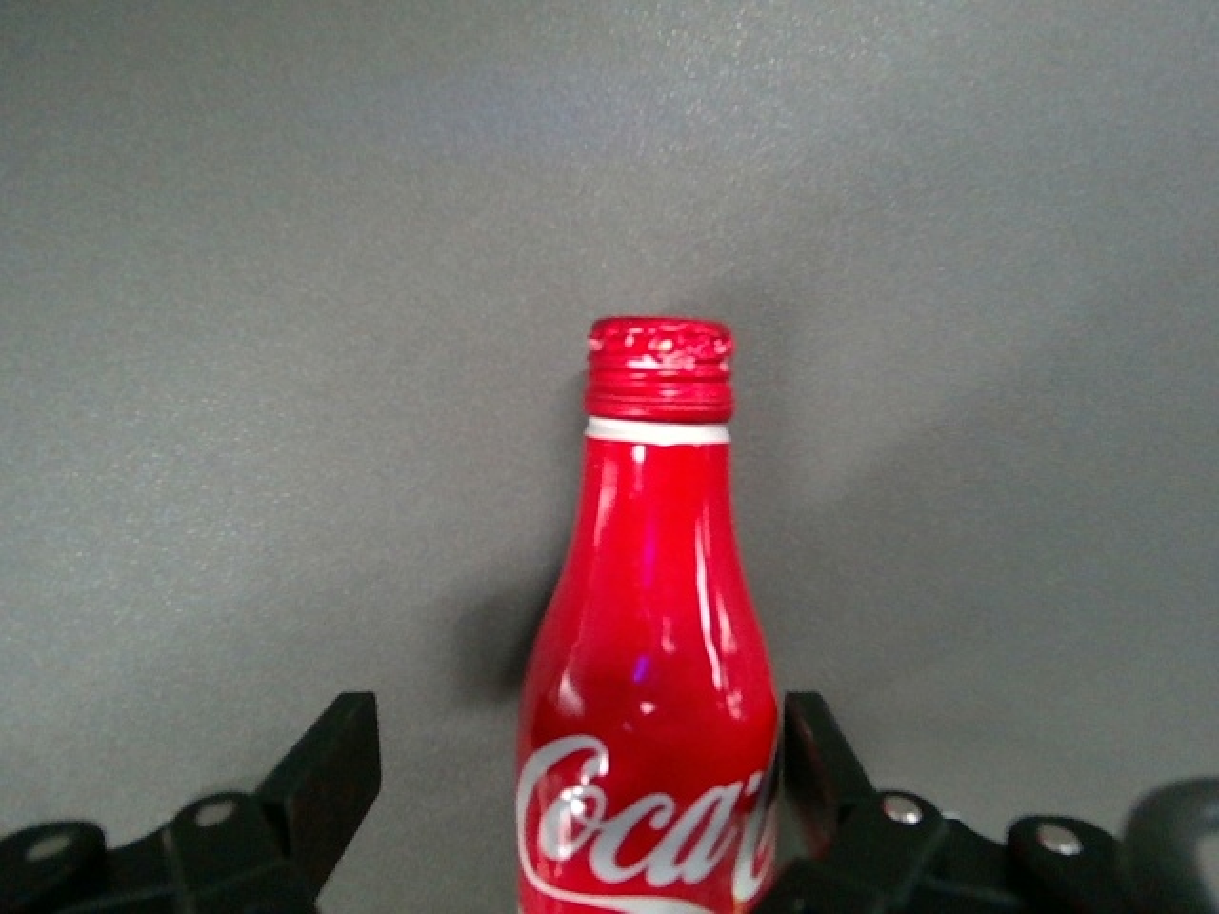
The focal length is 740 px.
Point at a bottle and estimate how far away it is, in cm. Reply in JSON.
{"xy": [650, 709], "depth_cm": 12.4}
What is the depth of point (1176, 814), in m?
0.168
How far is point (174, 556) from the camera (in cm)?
16.3
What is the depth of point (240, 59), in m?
0.153
